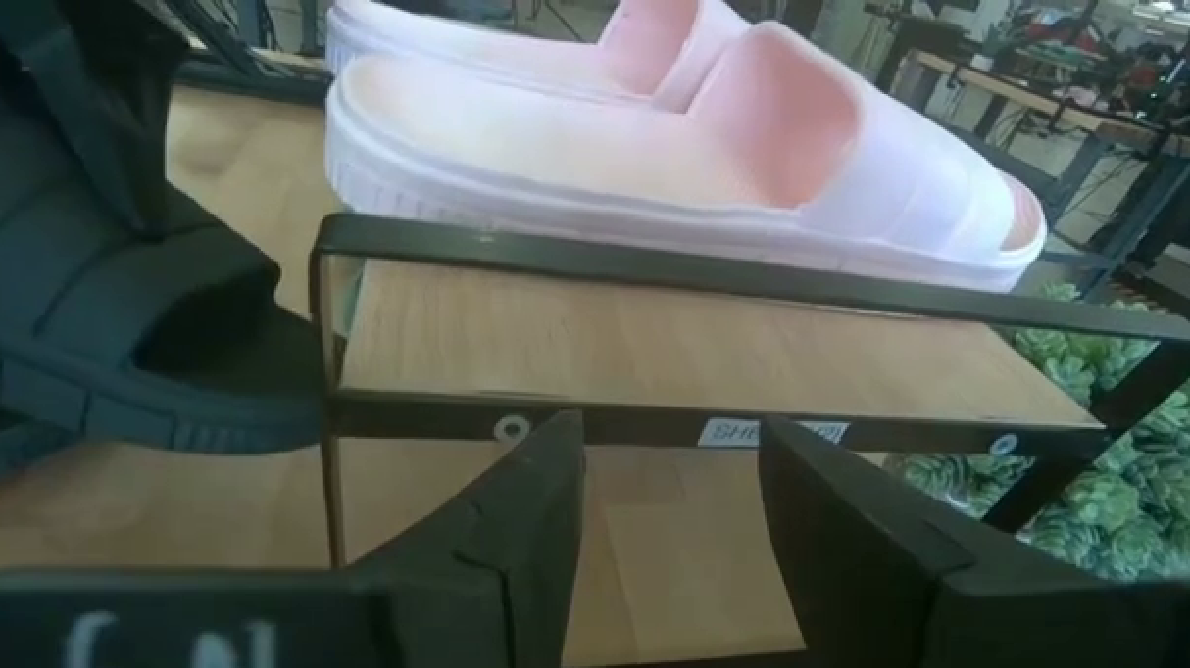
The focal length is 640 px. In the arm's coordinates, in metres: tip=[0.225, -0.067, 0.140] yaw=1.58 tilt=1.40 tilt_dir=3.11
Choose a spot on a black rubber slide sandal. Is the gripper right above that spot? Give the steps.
Black rubber slide sandal: pixel (146, 351)
Going straight down, the gripper lands: below the picture
Error right in the picture ≈ -0.132 m
Error up in the picture ≈ 0.068 m
Picture right, in the arm's axes = (cos(yaw), sin(yaw)) = (cos(1.58), sin(1.58)) = (-0.009, 1.000)
Picture up, in the arm's axes = (-sin(yaw), cos(yaw)) = (-1.000, -0.009)
Move = error right · picture right + error up · picture up = -0.132 · (-0.009, 1.000) + 0.068 · (-1.000, -0.009) = (-0.067, -0.133) m
Target = tip + move = (0.225, -0.067) + (-0.067, -0.133) = (0.158, -0.200) m
Distance to move = √((-0.067)² + (-0.133)²) = 0.149 m
Lined up (within 0.02 m)? 0.149 ≥ 0.02, so no
